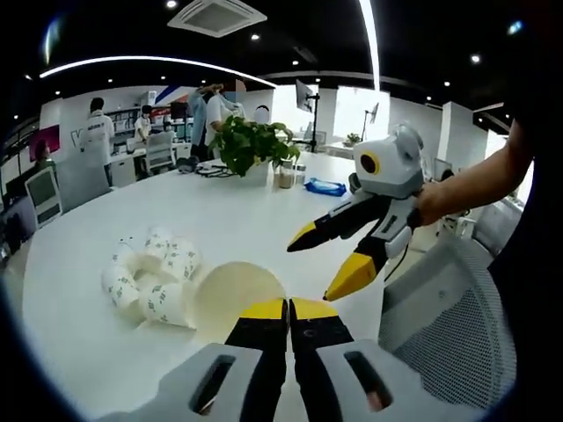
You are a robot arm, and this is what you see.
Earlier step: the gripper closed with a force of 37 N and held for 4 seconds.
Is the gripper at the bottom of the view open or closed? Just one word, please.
Closed
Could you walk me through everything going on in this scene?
A gripper with yellow-tipped fingers reaches over a white table, close to a pale open-mouthed cup and some patterned white cup-like objects lying beside it. Another yellow-tipped gripper is held out by an arm on the right, and a leafy green plant and a blue packet sit farther back on the table. Behind them is a bright office with chairs, shelves and several people standing around.
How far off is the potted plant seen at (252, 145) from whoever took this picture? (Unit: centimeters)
68.9cm
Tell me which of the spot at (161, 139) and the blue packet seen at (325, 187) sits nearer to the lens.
The blue packet seen at (325, 187)
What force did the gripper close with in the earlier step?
37 N
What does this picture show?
It shows two yellow-tipped grippers over a white table with pale cup-like objects and a green plant, in an office with people in the background.
